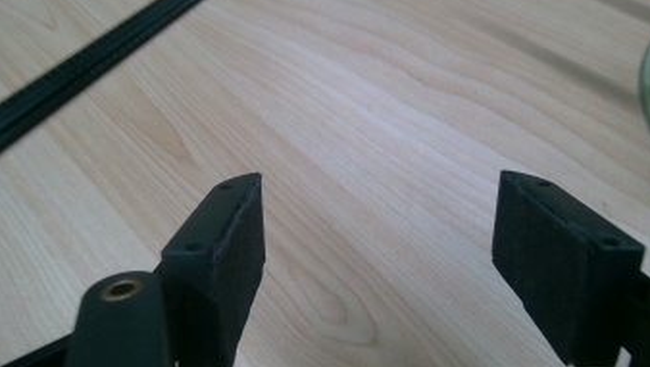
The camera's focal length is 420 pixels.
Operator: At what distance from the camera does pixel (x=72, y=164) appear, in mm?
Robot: The distance from the camera to pixel (x=72, y=164) is 208 mm.
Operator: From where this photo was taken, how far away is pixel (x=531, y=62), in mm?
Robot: Measured from the camera, pixel (x=531, y=62) is 205 mm away.
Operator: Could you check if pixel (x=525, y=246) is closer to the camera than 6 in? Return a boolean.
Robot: true
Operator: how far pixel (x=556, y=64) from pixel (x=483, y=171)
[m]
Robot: Pixel (x=556, y=64) and pixel (x=483, y=171) are 0.076 m apart.
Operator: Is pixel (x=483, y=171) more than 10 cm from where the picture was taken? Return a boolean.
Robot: true
